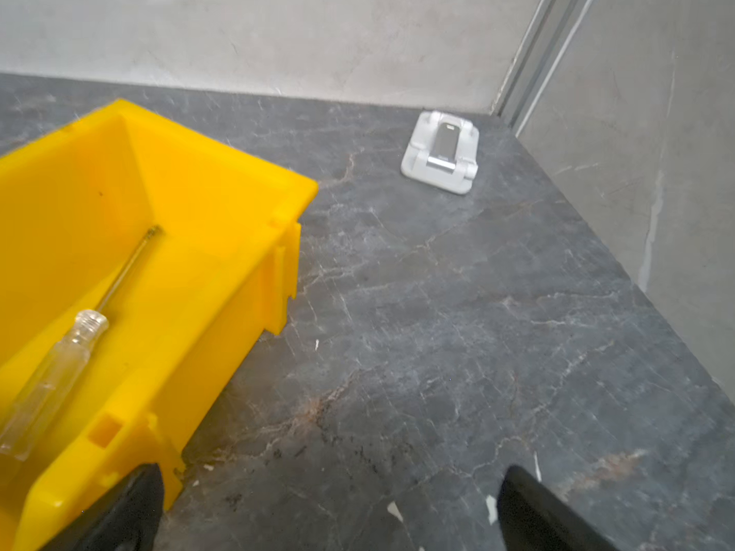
The estimated depth of the yellow bin @ (x=206, y=187) from the camera is 18 centimeters.
Looking at the screwdriver @ (x=45, y=385) and pixel (x=386, y=270), what sits nearer the lens is the screwdriver @ (x=45, y=385).
In the real scene, the yellow bin @ (x=206, y=187) and the screwdriver @ (x=45, y=385) are separated by 11 centimeters, point to point.
